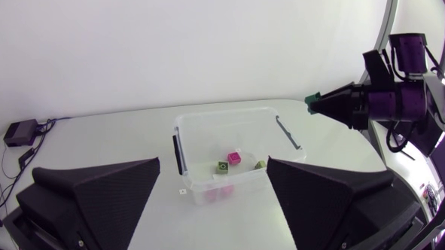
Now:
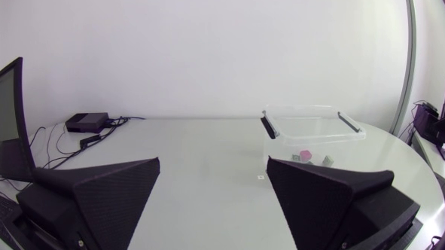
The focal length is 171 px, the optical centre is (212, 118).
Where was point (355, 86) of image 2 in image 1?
[305, 67]
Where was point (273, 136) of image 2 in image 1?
[181, 172]
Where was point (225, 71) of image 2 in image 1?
[143, 57]
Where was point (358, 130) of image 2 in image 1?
[298, 147]
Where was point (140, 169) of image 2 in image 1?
on the gripper
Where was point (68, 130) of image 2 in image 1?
[8, 145]
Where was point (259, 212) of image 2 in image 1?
[181, 234]
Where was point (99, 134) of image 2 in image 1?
[32, 147]
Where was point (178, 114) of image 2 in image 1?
[100, 108]
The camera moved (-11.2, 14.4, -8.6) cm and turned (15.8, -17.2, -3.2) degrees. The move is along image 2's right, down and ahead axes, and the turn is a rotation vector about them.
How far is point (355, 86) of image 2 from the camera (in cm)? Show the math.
Match in image 1: (305, 67)
Lens distortion: too large to triangulate
Depth by eye ≈ 72.5 cm
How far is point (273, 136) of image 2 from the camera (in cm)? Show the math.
Match in image 1: (181, 172)
Lens distortion: small
Corrected for the turn = (181, 172) rotated by (-15.8, 17.2, 3.2) degrees = (228, 229)
Disparity in y = 229 − 136 = 93 px
Pixels from centre = 229 − 118 = 111 px
Depth = (focal length × move down − pixels from centre × move ahead) / disparity = (171 × 14.4 − 111 × (-8.6)) / 93 = (2462.4 − (-954.6)) / 93 = 3417 / 93 = 36.7 cm
